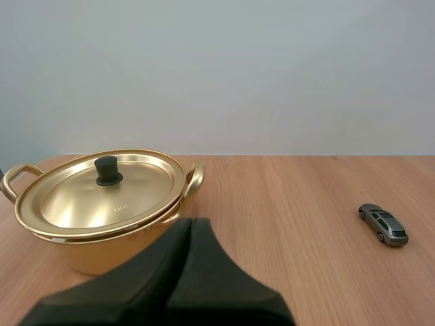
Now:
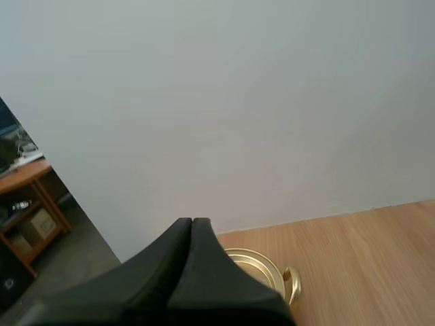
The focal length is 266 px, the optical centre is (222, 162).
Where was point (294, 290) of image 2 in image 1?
[193, 181]
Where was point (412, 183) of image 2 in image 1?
[333, 136]
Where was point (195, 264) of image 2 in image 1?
on the gripper
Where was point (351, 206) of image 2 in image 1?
[274, 149]
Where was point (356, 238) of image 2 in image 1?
[272, 173]
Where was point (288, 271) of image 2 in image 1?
[193, 168]
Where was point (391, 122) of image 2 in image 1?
[330, 63]
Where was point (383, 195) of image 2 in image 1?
[306, 143]
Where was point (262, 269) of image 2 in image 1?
[166, 168]
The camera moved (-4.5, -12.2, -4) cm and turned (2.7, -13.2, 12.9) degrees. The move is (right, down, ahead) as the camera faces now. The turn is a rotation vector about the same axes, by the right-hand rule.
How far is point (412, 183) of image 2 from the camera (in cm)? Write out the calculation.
Match in image 1: (333, 136)
Lens distortion: small
Without the rotation = (333, 136) rotated by (-2.7, 13.2, -12.9) degrees = (404, 111)
Disparity in y = 111 - 183 = -72 px
Pixels from centre = 111 - 162 = -51 px
Depth = (focal length × move down - pixels from centre × move ahead) / disparity = (266 × (-12.2) - (-51) × (-4)) / (-72) = (-3245.2 - 204) / (-72) = -3449.2 / (-72) = 47.9 cm
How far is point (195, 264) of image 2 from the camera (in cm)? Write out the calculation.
Match in image 1: it moves with the camera, so can't triangulate
Depth by eye ≈ 7.4 cm
